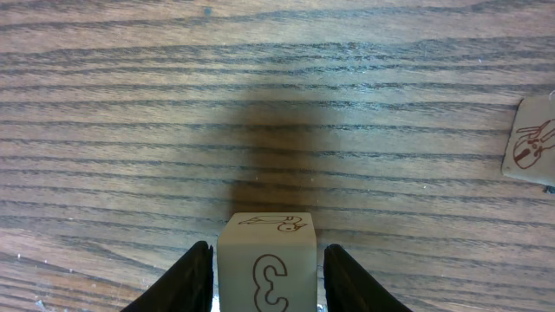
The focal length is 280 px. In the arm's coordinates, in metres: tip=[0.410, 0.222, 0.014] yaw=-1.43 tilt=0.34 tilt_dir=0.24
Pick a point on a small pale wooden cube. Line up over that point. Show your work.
Small pale wooden cube: pixel (264, 251)
Going straight down, the gripper lands at: (274, 258)
Error right in the picture ~ -0.002 m
Error up in the picture ~ 0.008 m
Picture right, in the arm's axes = (cos(yaw), sin(yaw)) = (cos(-1.43), sin(-1.43)) = (0.140, -0.990)
Picture up, in the arm's axes = (-sin(yaw), cos(yaw)) = (0.990, 0.140)
Move = error right * picture right + error up * picture up = -0.002 * (0.140, -0.990) + 0.008 * (0.990, 0.140) = (0.008, 0.003) m
New position = tip + move = (0.410, 0.222) + (0.008, 0.003) = (0.418, 0.225) m
Length of the move = sqrt(0.008**2 + 0.003**2) = 0.009 m
Lined up to begin with (within 0.02 m)? 0.009 < 0.02, so yes
